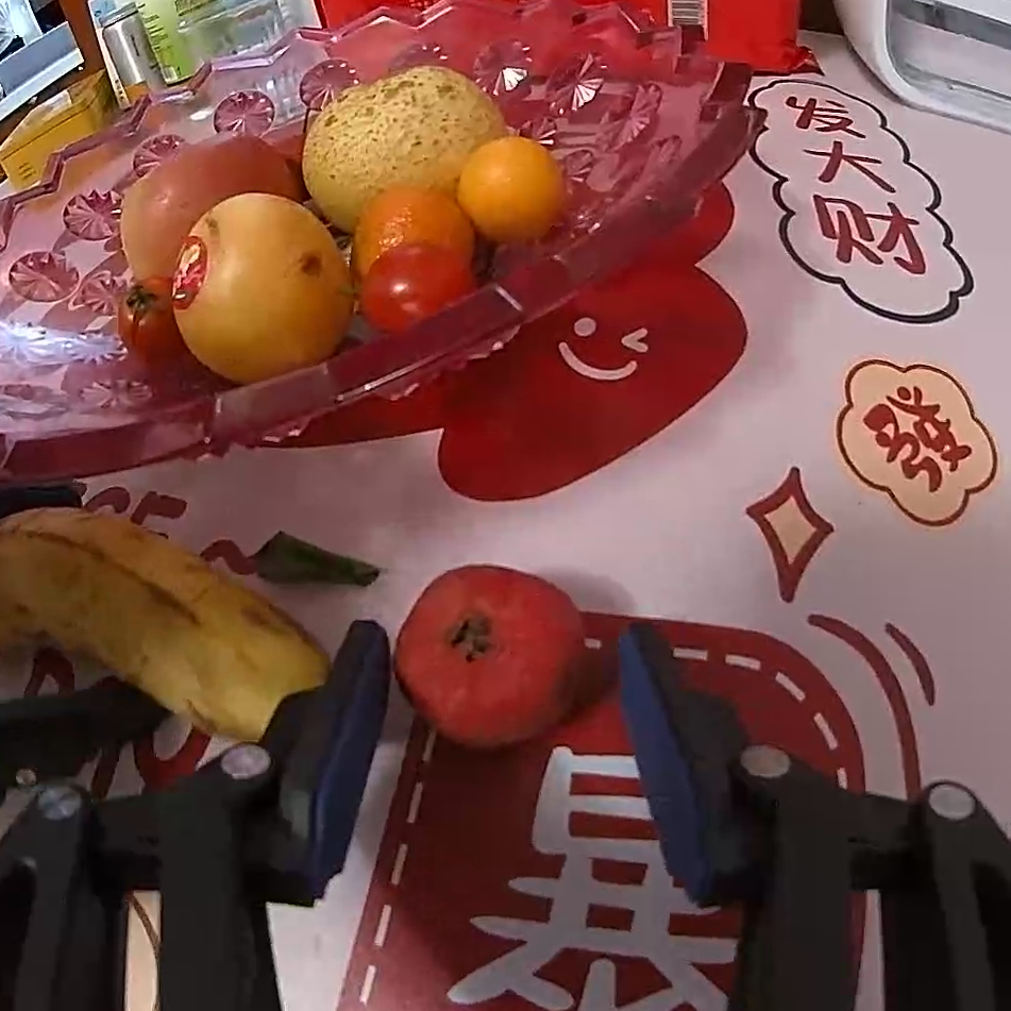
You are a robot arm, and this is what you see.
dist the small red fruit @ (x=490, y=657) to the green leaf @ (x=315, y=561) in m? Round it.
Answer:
0.07 m
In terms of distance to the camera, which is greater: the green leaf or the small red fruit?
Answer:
The green leaf
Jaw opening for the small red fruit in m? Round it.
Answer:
0.03 m
